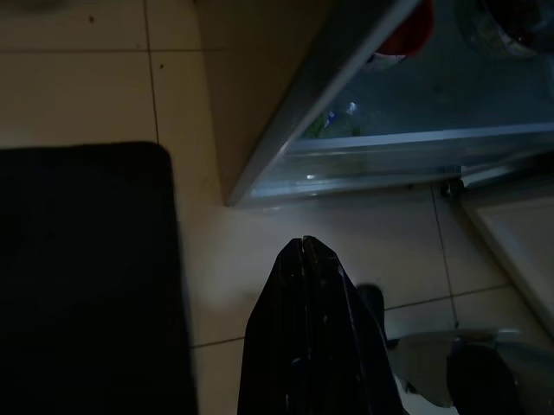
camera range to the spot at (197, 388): 57.1 centimeters
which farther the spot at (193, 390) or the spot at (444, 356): The spot at (193, 390)
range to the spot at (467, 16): 40.8 centimeters
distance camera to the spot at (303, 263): 9.0 centimeters
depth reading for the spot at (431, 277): 72.1 centimeters
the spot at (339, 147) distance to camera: 35.9 centimeters
